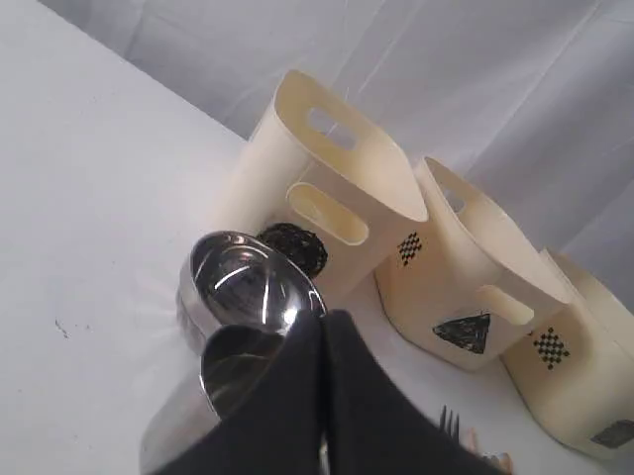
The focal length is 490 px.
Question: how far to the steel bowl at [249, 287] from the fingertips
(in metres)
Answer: 0.263 m.

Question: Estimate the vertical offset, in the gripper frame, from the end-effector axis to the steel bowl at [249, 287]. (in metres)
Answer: 0.112 m down.

